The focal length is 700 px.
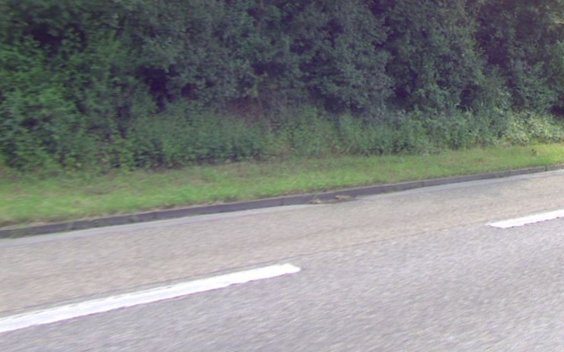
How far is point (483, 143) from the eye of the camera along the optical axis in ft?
56.4

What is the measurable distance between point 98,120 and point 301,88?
5.72 meters

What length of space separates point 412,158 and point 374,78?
2829mm

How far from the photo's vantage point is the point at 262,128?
1430cm

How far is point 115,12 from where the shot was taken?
11.9 m

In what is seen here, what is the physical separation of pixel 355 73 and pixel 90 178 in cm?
723

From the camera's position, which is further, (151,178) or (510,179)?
(510,179)

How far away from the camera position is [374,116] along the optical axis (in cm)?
1613

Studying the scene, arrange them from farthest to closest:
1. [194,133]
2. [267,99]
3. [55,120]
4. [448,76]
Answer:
1. [448,76]
2. [267,99]
3. [194,133]
4. [55,120]

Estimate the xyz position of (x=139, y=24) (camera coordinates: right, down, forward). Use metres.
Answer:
(-2.53, -2.60, 12.39)

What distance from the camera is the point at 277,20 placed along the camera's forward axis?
1477 centimetres

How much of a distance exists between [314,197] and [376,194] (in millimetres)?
972

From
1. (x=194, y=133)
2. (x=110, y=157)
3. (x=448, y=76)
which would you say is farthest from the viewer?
(x=448, y=76)

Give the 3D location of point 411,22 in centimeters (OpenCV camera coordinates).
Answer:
(343, -391, 1806)

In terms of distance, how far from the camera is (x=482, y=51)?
21.0 meters

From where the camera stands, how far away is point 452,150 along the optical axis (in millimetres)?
16056

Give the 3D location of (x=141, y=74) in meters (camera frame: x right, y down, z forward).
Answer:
(-2.58, -1.81, 12.89)

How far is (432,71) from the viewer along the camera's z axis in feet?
57.7

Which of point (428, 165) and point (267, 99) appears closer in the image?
point (428, 165)

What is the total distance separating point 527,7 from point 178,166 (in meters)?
13.5

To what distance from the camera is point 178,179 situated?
35.2ft

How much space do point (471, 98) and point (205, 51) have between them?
902 centimetres

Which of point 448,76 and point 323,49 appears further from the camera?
point 448,76
